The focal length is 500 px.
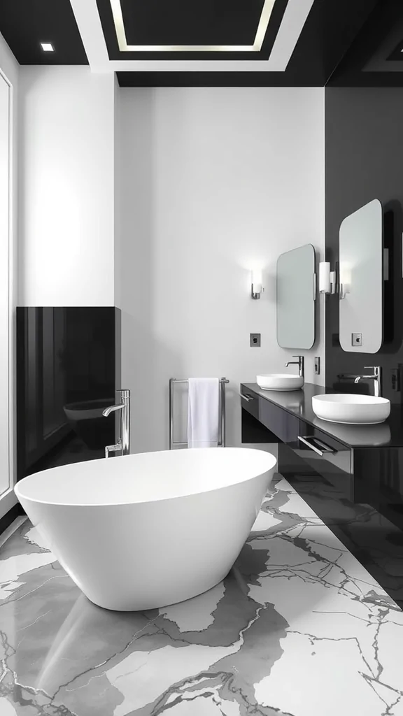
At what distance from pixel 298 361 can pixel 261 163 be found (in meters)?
1.54

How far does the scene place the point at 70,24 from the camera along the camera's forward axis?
2.97m

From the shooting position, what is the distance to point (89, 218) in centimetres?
345

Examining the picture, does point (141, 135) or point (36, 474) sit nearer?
point (36, 474)

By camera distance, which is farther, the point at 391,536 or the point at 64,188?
the point at 64,188

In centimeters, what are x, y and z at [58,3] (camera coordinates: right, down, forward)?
(-79, -196, 278)

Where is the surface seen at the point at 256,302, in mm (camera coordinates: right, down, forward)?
(426, -431, 3902)

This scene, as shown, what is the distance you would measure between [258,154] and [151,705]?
355cm

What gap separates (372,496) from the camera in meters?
1.82

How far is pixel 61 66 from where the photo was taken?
341 centimetres

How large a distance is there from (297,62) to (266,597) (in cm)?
332

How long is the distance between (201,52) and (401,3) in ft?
4.20

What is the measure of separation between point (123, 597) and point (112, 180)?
2627mm

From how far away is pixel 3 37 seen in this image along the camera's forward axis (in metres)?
3.08

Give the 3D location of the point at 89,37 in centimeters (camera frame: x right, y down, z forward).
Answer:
(-69, -198, 310)

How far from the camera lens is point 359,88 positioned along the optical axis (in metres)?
3.13

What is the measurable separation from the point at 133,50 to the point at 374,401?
2.69 meters

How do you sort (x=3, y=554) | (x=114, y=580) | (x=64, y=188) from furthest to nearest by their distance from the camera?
(x=64, y=188) → (x=3, y=554) → (x=114, y=580)

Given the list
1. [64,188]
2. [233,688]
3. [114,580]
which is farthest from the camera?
[64,188]

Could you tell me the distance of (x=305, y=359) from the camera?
3.86 metres

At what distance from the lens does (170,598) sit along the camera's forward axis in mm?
2088

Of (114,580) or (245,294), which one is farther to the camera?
(245,294)

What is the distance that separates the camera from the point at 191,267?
152 inches
